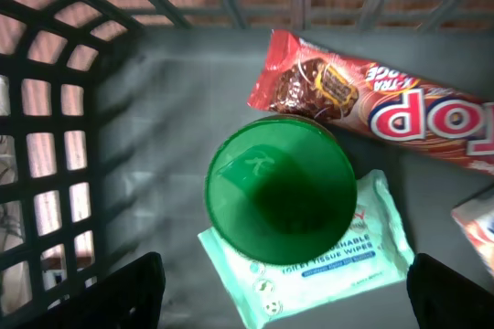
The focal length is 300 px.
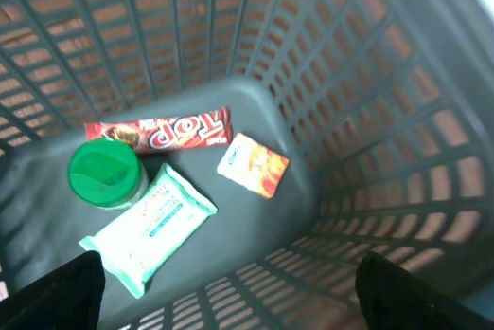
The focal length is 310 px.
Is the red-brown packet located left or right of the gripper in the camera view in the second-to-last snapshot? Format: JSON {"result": "right"}
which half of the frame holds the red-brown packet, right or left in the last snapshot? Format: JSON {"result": "left"}
